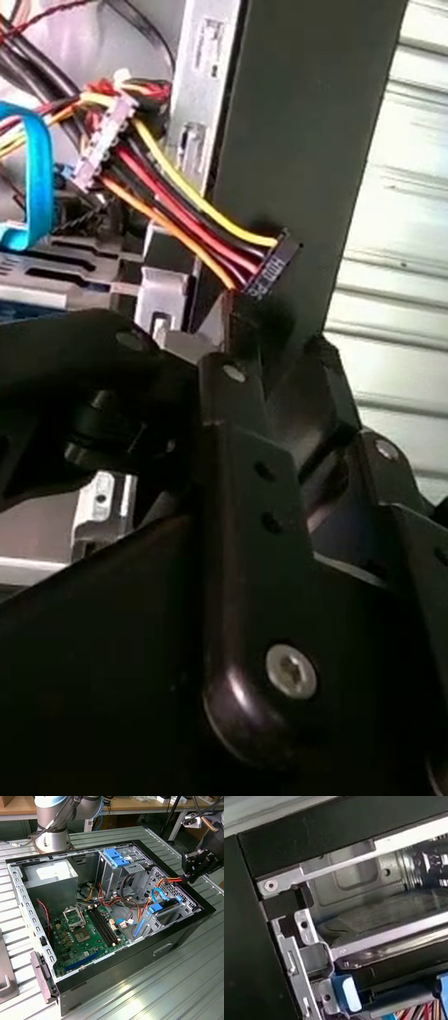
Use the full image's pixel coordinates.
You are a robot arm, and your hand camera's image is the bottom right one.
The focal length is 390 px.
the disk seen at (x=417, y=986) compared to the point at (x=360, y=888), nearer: the disk seen at (x=417, y=986)
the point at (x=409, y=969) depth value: 19.3 centimeters
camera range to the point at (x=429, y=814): 16.5 centimeters
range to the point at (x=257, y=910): 15.8 centimeters
